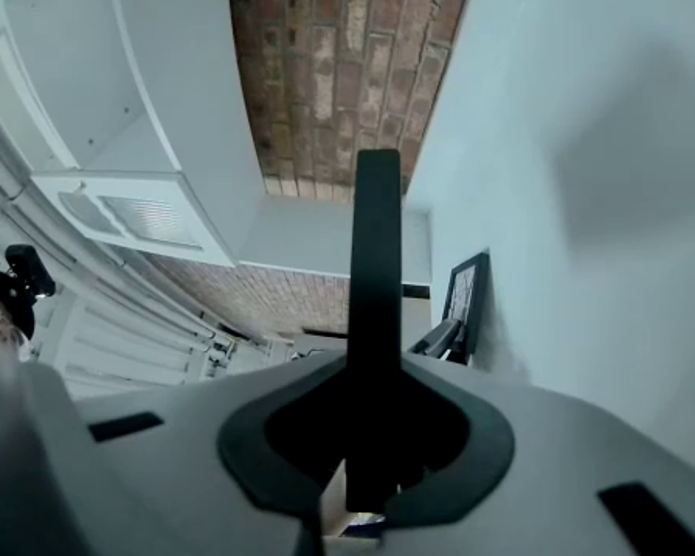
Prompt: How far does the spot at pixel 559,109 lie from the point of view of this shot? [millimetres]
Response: Its depth is about 153 millimetres.

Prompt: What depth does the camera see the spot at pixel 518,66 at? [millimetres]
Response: Roughly 199 millimetres.

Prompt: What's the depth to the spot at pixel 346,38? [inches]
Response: The camera is 13.0 inches from the spot at pixel 346,38.

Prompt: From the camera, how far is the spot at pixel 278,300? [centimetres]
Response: It's roughly 190.5 centimetres from the lens.

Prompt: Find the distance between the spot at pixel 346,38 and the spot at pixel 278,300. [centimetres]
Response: Approximately 179.4 centimetres.

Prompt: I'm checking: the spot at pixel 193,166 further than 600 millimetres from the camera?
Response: No

